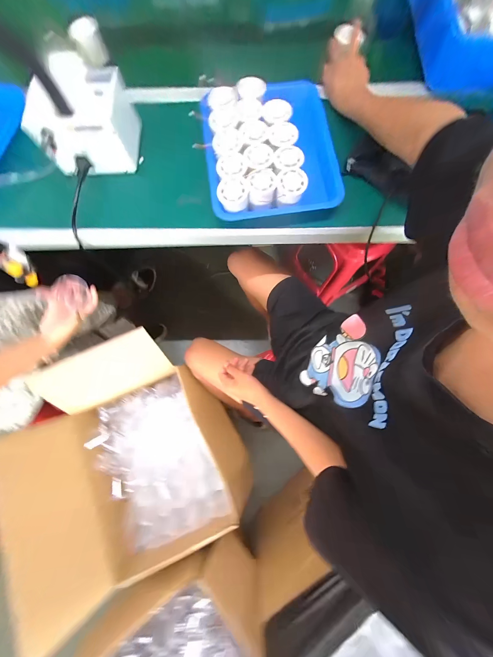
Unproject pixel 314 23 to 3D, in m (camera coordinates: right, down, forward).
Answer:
(0.219, -0.988, 0.726)

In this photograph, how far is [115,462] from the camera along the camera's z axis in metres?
0.697

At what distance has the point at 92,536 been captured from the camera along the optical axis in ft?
2.061

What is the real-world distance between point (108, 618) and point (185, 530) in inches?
10.22

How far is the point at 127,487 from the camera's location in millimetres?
687

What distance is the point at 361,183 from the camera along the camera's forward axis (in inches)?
18.73

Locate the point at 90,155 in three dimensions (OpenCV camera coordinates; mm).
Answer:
(-318, -355, 458)

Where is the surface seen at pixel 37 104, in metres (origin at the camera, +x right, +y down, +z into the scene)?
(-0.350, -0.376, 0.376)

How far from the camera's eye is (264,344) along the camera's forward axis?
1.135 meters

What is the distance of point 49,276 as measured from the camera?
2.851ft

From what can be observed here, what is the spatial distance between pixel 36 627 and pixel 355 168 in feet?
3.935

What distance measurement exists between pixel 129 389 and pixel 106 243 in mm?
476

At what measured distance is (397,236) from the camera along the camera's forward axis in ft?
1.615

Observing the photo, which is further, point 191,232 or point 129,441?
point 129,441

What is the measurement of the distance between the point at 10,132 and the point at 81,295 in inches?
16.26

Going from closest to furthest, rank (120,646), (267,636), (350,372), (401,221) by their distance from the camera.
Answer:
1. (350,372)
2. (401,221)
3. (267,636)
4. (120,646)

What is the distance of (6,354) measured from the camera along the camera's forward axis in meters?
0.523

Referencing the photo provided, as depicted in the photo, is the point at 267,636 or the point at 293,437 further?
the point at 267,636

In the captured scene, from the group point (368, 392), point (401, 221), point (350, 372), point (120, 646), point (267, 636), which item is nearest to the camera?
point (368, 392)

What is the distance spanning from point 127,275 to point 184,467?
818 millimetres

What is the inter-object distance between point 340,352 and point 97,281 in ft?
3.333

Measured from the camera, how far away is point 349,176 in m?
0.479

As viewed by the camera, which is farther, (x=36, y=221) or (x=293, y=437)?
(x=36, y=221)
